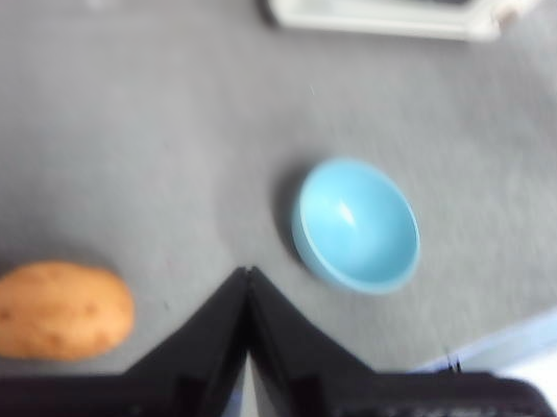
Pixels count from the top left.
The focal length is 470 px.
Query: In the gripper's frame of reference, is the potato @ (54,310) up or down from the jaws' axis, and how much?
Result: 9.8 cm down
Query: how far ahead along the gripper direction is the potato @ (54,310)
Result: 13.7 cm
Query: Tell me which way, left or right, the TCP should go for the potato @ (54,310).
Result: Left
